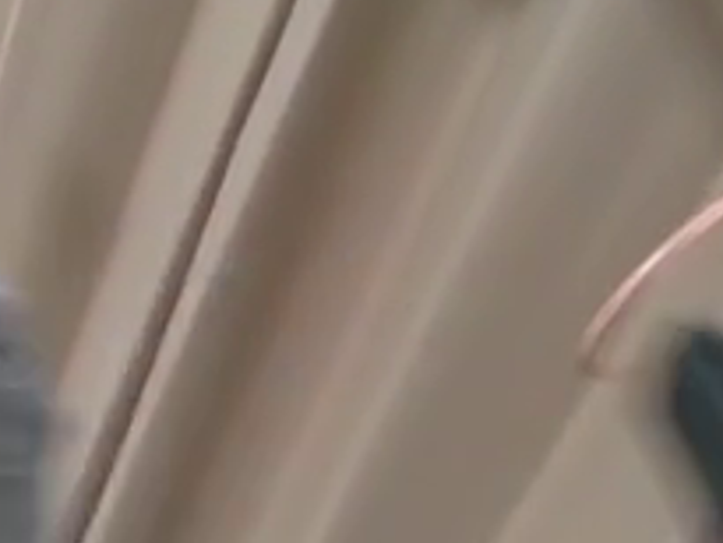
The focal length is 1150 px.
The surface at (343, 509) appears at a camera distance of 72.5cm.
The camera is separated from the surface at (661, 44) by 58.1cm.
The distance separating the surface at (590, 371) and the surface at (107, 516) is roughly 36.0cm.
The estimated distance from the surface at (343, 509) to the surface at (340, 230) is 17.5cm.
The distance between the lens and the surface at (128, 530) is 80.0cm.
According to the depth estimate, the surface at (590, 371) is 64.9cm from the camera.
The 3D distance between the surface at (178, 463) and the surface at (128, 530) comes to 7.2cm.
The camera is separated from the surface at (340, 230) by 70.7cm.
